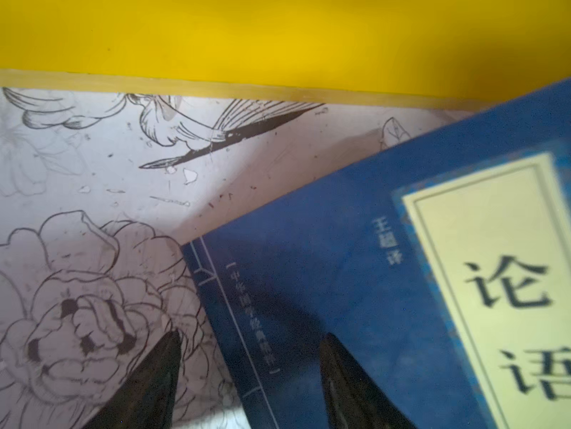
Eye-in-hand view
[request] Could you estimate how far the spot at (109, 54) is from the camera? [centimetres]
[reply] about 10.0 centimetres
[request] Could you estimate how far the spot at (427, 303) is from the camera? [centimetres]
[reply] about 9.1 centimetres
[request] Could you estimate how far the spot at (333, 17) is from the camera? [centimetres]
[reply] about 14.8 centimetres
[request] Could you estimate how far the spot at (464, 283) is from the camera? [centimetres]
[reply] about 8.8 centimetres
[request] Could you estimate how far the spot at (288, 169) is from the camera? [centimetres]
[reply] about 13.7 centimetres
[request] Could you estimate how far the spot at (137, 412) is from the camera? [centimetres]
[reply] about 5.7 centimetres
